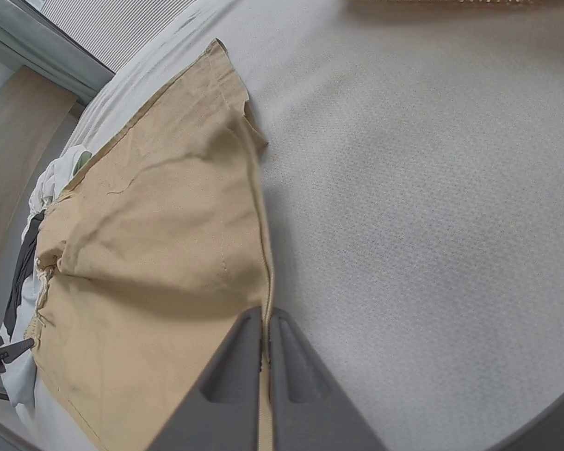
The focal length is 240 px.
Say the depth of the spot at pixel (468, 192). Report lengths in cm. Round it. 8 cm
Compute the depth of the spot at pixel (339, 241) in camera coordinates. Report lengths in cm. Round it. 10 cm
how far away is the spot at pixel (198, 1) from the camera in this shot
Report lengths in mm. 615 mm
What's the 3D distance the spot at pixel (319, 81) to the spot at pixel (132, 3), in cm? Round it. 129 cm
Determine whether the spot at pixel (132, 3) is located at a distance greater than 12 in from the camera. yep
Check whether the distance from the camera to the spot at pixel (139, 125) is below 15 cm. nope
